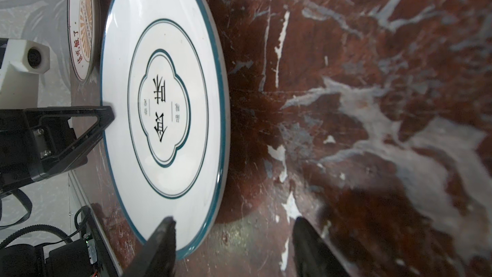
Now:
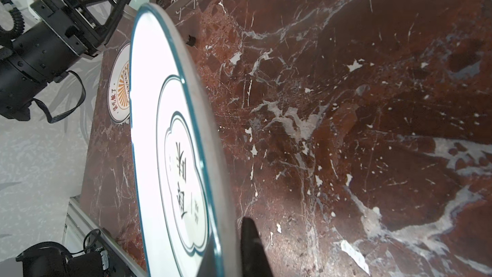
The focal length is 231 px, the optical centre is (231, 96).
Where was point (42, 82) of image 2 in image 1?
moved
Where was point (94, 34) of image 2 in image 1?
moved
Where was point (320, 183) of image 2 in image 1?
out of view
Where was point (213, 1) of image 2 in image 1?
out of view
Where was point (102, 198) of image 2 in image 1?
[88, 172]
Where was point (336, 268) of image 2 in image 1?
out of view
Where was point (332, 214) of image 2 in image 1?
out of view
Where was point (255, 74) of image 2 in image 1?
out of view
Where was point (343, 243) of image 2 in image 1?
out of view
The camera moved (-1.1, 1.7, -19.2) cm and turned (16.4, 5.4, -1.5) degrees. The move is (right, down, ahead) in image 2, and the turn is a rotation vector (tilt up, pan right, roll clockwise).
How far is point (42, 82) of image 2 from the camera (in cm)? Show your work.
Match in image 1: it moved, so can't triangulate
Depth by eye ~ 28.1 cm
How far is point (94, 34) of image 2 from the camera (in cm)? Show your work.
Match in image 1: it moved, so can't triangulate
Depth by eye ~ 28.3 cm
